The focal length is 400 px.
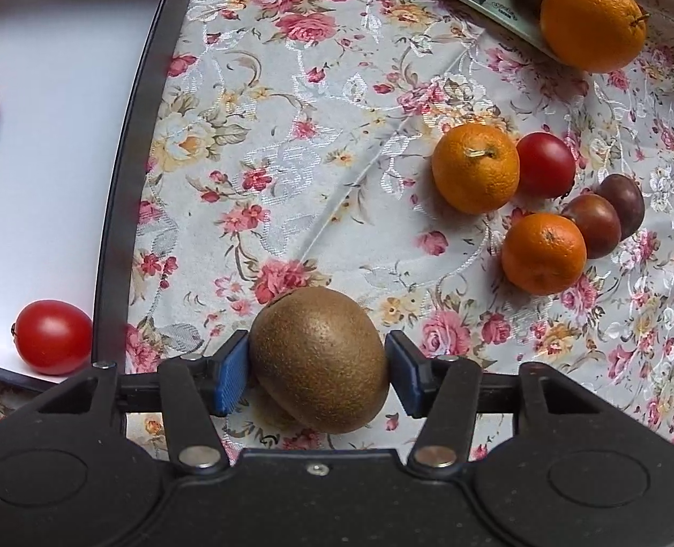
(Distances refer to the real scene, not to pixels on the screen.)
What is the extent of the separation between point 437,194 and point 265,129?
0.281ft

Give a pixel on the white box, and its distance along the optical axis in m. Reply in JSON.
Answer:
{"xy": [48, 197], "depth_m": 0.146}

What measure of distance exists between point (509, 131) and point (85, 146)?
21.6cm

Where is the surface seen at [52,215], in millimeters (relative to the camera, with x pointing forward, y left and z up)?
(146, 128, 24)

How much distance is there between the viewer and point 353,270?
0.568ft

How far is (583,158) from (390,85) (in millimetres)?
130

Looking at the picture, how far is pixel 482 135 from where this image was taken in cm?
15.7

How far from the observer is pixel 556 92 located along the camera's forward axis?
205 millimetres

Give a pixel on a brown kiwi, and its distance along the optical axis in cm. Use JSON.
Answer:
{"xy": [321, 360], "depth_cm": 11.9}

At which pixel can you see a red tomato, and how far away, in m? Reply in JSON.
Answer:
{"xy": [53, 336], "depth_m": 0.122}

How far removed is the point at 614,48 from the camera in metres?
0.156

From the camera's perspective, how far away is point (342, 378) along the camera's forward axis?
0.119 m

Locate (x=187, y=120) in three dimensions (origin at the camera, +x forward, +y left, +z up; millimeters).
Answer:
(163, 67, 69)

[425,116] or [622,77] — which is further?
[622,77]

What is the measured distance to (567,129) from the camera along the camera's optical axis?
20.3 centimetres

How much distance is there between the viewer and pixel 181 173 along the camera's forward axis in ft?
0.528

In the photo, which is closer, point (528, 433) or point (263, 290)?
point (528, 433)

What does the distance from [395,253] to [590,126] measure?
16.8cm

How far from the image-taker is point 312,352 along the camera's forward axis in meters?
0.119
